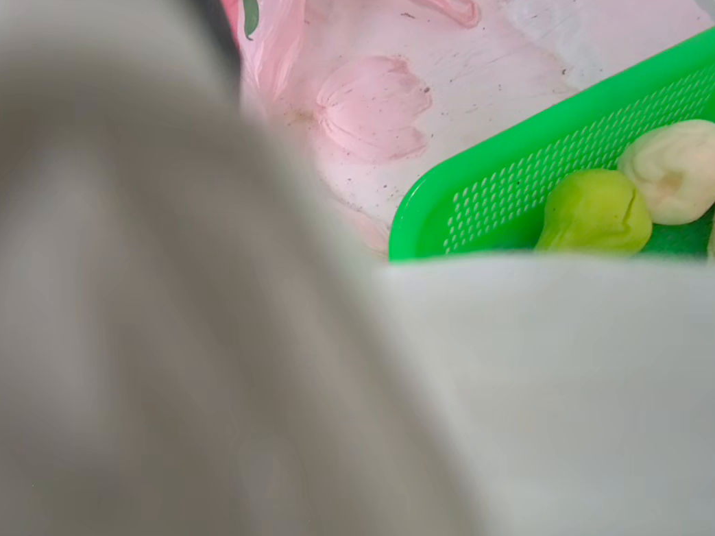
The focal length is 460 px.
does the surface at (456, 18) sit further than 310 mm away from the lens
True or false?

True.

From the camera's point of view, which is nearer: the surface at (384, 134) or the surface at (256, 55)?

The surface at (256, 55).

Is the surface at (552, 115) nearer to the point the photo was taken from than the surface at (474, 14)? True or false?

True.

Estimate how far from the lens the surface at (648, 229) is. Roughly is fine.

~339 mm.

How far away from the viewer does the surface at (441, 190) sit? Roughly is fine.

~300 mm.

Say how far the surface at (552, 115) is from the surface at (474, 14). Roughly is fine.

~197 mm.

Using depth, how far is the surface at (441, 190) from the surface at (384, 134)? Roughly is fine.

~141 mm.

